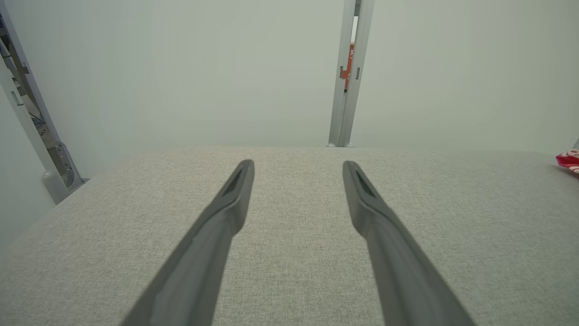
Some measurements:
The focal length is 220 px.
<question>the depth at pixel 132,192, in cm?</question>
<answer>32.9cm</answer>
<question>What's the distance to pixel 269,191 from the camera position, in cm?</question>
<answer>32.6cm</answer>
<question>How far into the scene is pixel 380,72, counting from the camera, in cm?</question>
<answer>68.4cm</answer>
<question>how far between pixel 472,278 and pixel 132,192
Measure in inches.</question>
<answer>17.5in</answer>
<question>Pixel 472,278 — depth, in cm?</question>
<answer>21.5cm</answer>
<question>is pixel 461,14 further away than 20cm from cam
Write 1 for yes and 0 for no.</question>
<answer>1</answer>
